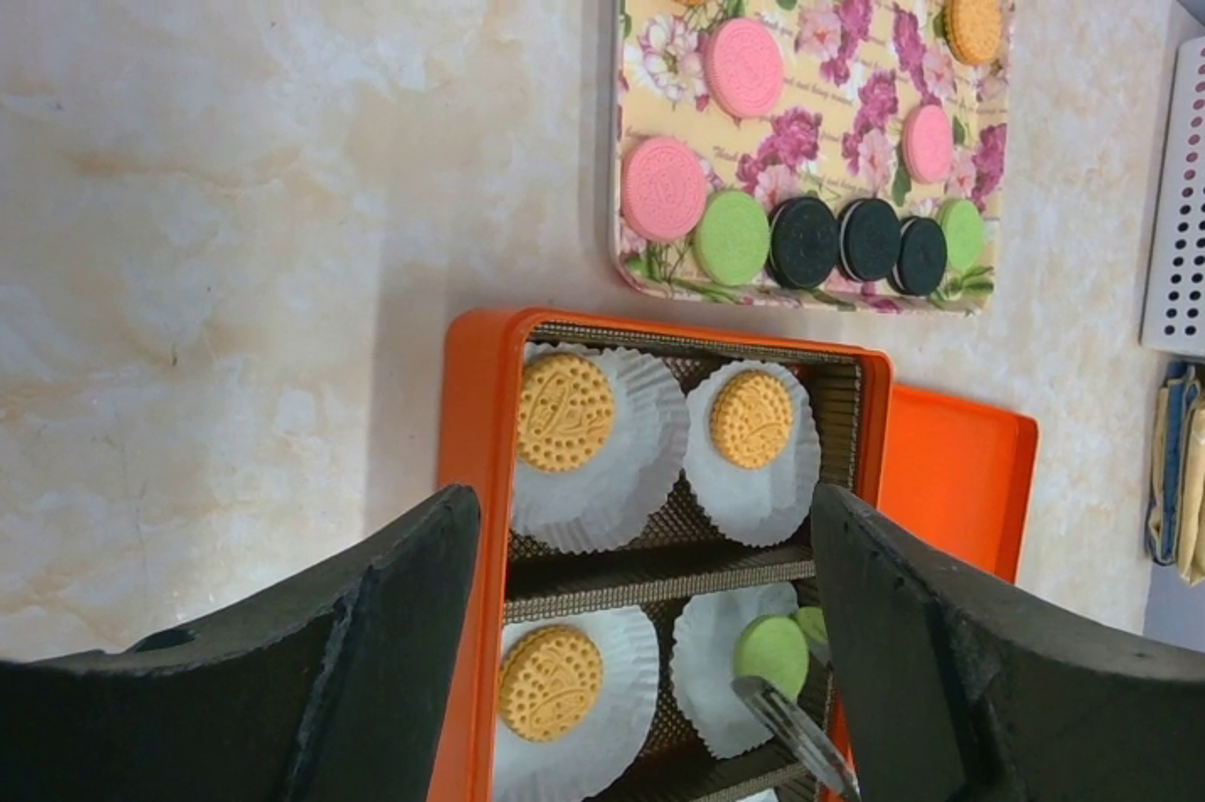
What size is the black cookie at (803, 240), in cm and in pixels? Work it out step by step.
Physical size: about 4.5 cm
Opposite edges: (803, 197), (803, 288)
Size in pixels = 288 - 197 = 91 px
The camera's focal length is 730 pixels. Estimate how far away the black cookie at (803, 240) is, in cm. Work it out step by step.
Depth = focal length * physical size / size in pixels = 730 * 4.5 / 91 = 36.1 cm
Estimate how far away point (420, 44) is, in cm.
26.3
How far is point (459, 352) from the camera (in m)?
0.27
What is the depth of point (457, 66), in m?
0.27
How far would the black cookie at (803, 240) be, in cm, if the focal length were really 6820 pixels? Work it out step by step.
Depth = focal length * physical size / size in pixels = 6820 * 4.5 / 91 = 337.3 cm
